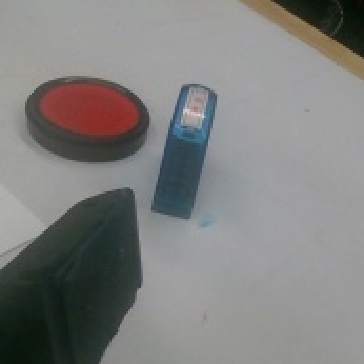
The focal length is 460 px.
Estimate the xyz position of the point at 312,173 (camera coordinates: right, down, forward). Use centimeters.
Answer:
(9.0, -0.6, 30.4)

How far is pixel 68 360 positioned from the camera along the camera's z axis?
0.235 ft

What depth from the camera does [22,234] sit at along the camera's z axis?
22.9 cm

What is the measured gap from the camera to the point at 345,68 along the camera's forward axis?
0.482 m

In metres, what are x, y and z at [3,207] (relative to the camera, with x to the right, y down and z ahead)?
(-0.083, 0.013, 0.239)

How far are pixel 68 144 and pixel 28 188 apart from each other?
0.106ft

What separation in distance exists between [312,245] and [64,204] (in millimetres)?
135

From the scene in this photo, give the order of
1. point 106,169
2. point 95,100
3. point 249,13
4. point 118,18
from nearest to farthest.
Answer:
point 106,169 < point 95,100 < point 118,18 < point 249,13

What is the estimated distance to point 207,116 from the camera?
228 mm

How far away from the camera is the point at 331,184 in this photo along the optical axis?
299 millimetres

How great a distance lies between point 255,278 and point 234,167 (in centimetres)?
8.8

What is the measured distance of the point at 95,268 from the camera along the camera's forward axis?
81 mm

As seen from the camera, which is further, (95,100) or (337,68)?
(337,68)

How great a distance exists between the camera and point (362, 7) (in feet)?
5.890

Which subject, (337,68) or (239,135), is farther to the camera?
(337,68)

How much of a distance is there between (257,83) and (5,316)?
1.125 ft

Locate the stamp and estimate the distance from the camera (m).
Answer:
(186,148), 0.224 m

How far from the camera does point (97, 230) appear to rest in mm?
83
